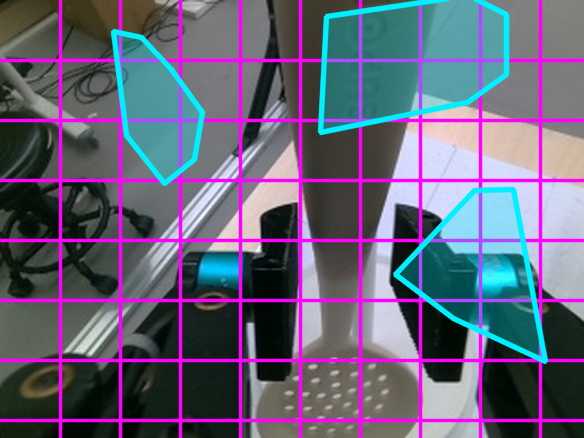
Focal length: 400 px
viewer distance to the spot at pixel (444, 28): 168.4 centimetres
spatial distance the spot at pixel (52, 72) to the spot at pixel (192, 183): 106.5 centimetres
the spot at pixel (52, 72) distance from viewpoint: 187.3 centimetres
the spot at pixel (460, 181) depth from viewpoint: 48.8 centimetres
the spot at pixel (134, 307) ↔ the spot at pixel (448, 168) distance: 98.6 centimetres
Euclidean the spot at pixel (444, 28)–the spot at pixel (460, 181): 149.8 centimetres
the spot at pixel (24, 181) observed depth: 92.0 centimetres
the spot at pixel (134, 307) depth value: 116.3 centimetres
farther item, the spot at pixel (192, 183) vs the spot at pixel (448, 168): The spot at pixel (192, 183)
